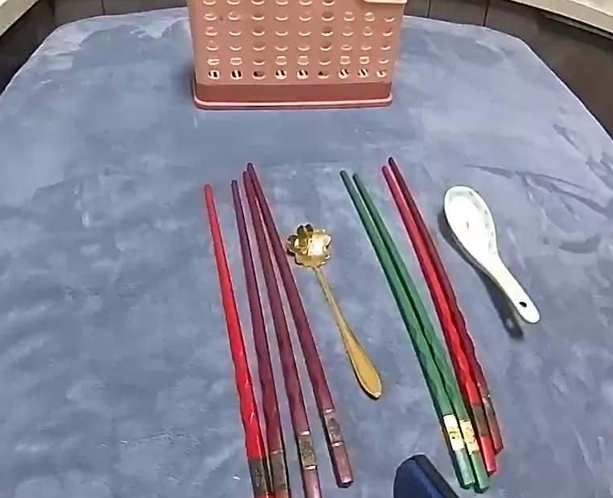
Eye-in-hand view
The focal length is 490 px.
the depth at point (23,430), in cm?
21.4 cm.
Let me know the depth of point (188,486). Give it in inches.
8.2 in.
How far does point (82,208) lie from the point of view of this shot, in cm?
32.9 cm.
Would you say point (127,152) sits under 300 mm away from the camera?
No.
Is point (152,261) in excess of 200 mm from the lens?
Yes.
